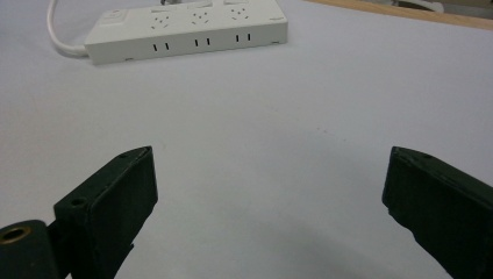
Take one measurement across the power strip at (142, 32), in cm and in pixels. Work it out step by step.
Actual span ≈ 27.8 cm
Opposite edges: (49, 32), (287, 32)
Span in pixels = 287 - 49 = 238 px
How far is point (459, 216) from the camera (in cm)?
6.5
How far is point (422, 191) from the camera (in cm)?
7.5
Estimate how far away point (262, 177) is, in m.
0.16
